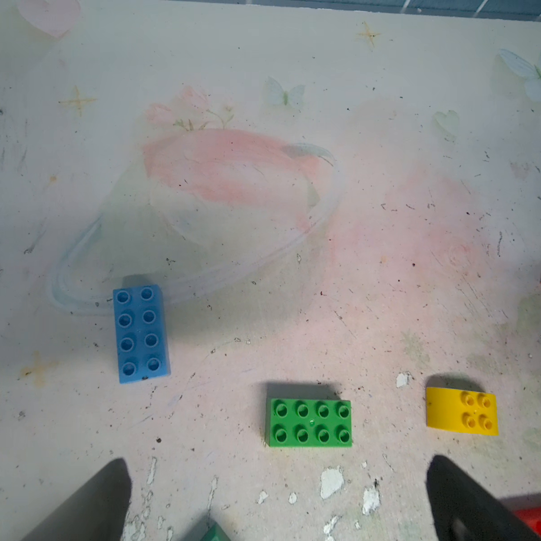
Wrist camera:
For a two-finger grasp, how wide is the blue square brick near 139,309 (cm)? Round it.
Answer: 3 cm.
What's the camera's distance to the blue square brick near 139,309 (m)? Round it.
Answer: 0.22 m.
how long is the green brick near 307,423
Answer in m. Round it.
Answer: 0.06 m.
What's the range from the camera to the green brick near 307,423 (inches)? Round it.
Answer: 9 in.
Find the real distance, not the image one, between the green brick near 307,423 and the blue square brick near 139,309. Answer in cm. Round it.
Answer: 15 cm.
